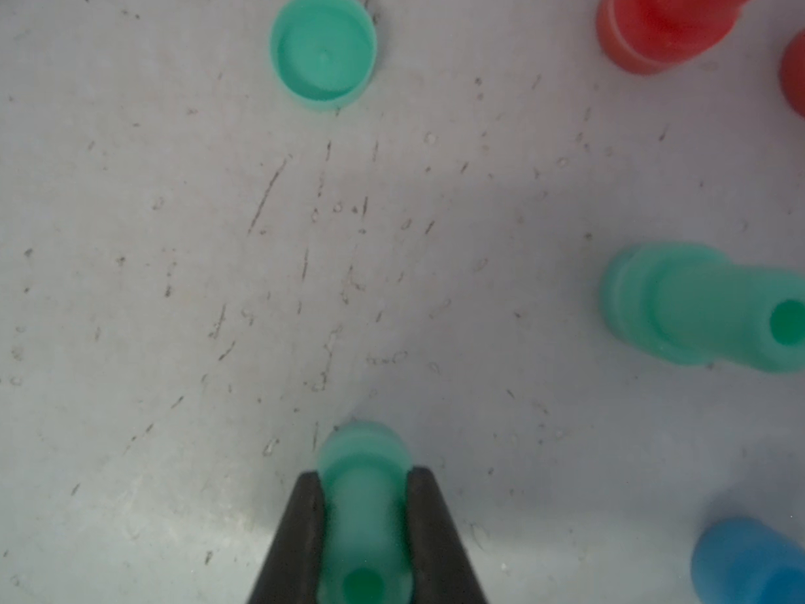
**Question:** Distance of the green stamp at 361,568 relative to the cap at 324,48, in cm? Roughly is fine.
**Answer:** I'd say 10 cm.

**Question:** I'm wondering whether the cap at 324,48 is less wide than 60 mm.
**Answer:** Yep.

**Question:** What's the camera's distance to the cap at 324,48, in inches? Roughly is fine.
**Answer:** 4 in.

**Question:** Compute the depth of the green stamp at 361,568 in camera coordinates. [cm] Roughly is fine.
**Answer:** Somewhere near 7 cm.

